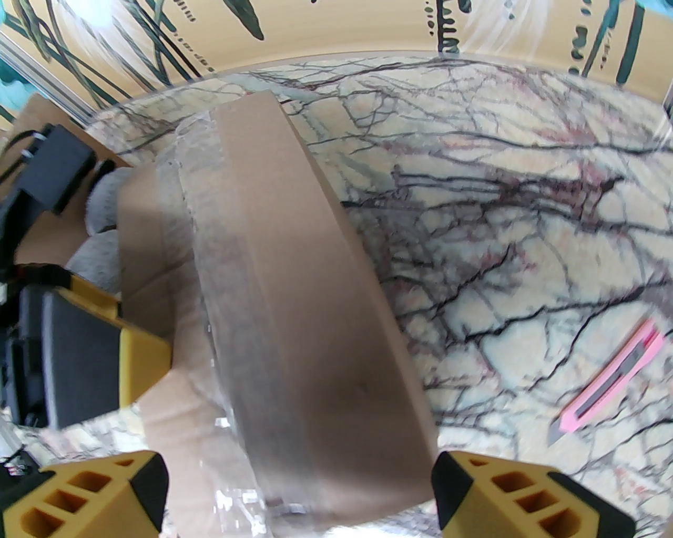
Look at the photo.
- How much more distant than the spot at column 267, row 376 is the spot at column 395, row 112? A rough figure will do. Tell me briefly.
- 0.22 m more distance.
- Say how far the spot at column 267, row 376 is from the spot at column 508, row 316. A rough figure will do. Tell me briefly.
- Just about 0.22 m.
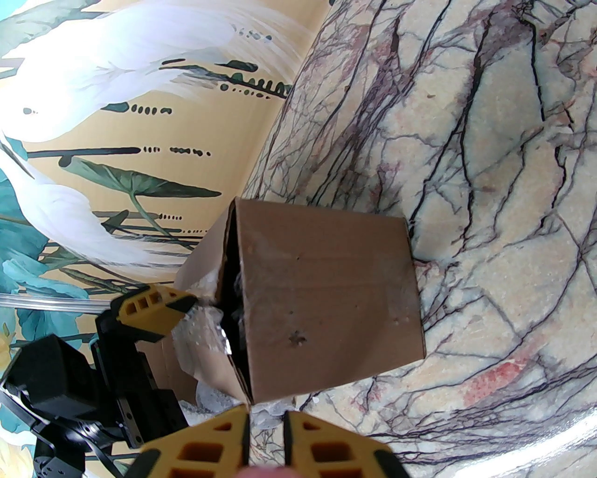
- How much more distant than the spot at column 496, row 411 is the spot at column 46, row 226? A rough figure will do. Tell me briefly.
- 0.45 m more distance.
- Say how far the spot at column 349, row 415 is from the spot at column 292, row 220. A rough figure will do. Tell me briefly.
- Just about 0.25 m.
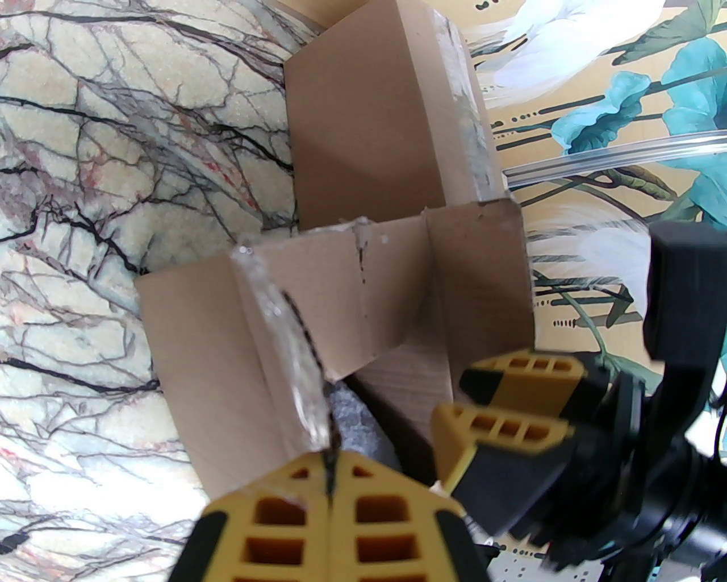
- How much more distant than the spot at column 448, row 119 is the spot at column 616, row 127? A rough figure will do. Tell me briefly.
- 0.27 m more distance.
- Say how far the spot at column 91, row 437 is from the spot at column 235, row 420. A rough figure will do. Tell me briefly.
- Just about 0.15 m.
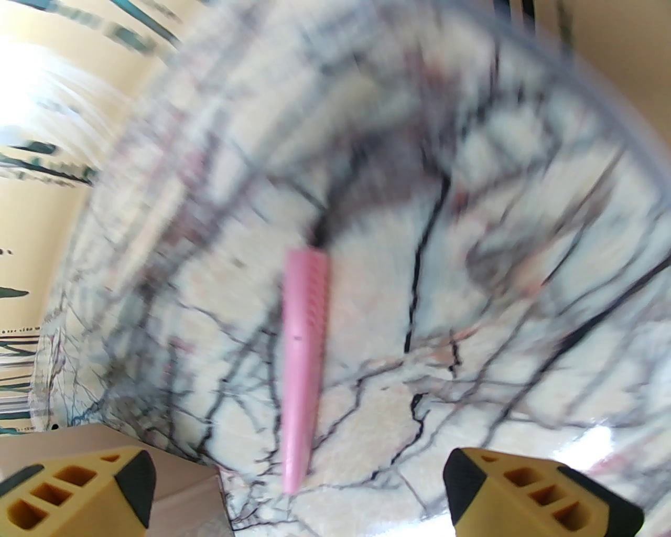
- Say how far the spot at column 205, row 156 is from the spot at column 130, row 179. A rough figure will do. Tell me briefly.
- Just about 0.12 m.
